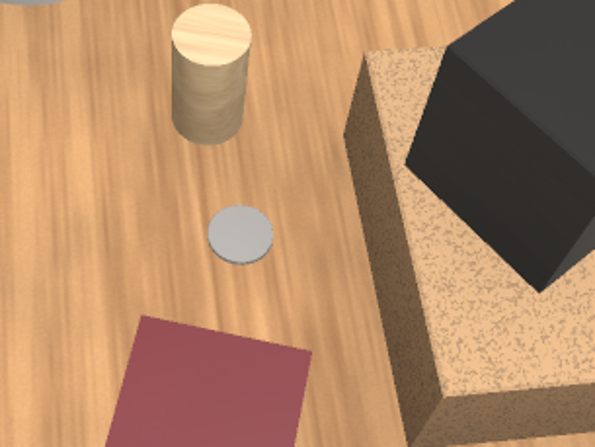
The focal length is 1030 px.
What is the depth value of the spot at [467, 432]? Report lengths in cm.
26.1
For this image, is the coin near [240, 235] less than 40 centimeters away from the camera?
yes
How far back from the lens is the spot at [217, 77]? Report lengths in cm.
28.4
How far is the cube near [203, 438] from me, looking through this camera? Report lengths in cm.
22.3
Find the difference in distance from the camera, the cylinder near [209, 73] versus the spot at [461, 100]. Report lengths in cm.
4.9
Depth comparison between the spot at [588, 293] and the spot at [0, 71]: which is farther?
spot at [0, 71]
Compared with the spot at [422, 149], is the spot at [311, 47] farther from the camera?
yes
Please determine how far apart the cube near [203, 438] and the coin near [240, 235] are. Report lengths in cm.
8.4
